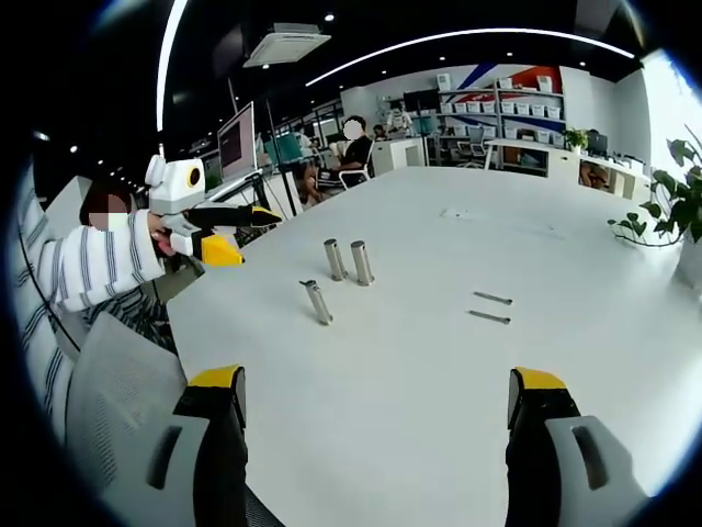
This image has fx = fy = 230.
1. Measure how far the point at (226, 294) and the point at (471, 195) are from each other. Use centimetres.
66.4 cm
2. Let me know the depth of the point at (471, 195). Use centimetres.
59.7 cm
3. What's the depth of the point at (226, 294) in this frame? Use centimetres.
39.9 cm
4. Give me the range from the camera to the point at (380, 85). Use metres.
4.660 m
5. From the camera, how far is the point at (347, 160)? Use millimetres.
2361 mm
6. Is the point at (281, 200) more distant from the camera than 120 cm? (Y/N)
Y
